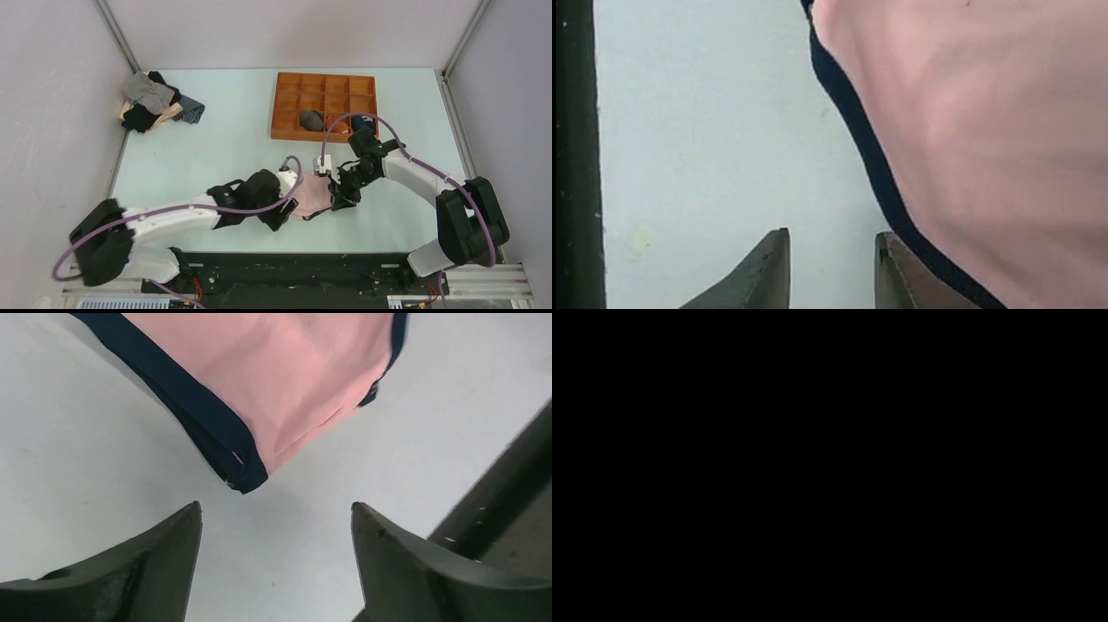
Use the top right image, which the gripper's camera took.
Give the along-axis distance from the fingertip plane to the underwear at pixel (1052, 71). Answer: ~5.5 centimetres
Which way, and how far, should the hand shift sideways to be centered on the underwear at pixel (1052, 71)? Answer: 6.9 centimetres right
